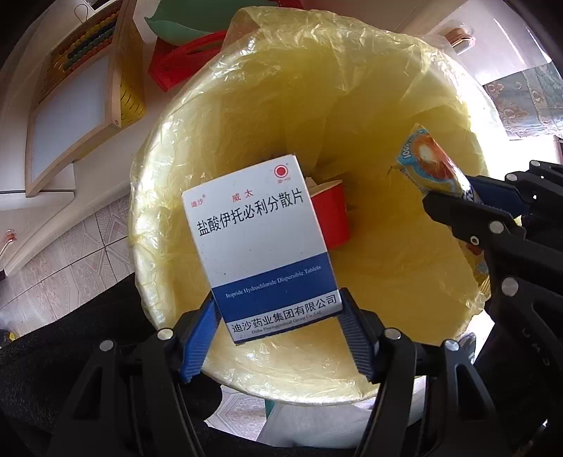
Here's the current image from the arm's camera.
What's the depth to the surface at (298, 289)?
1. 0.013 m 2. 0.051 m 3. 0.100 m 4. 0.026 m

3

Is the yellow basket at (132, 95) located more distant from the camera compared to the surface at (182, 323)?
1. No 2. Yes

2

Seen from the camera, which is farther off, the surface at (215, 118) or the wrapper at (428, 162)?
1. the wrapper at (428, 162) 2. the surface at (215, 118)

2

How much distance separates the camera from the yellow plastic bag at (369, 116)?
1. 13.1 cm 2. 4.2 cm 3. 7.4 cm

1

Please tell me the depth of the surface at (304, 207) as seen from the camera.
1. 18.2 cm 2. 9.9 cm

2

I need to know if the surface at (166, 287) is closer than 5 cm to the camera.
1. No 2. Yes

1

